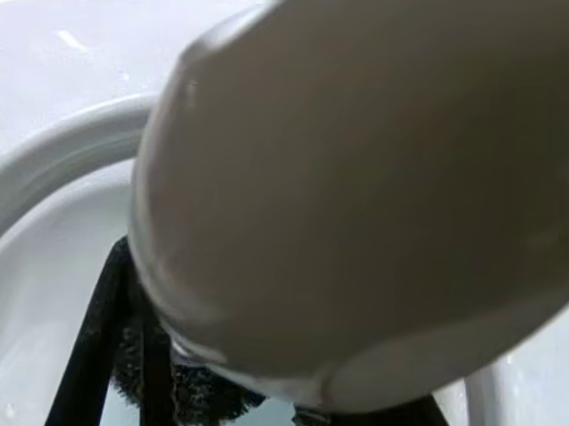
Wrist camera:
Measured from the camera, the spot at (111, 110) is 0.37 m away.
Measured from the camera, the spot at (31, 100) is 0.36 m away.
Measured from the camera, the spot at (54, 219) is 0.42 m away.
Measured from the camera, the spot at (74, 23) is 0.37 m away.
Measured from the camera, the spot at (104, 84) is 0.37 m away.
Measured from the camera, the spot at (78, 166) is 0.40 m away.
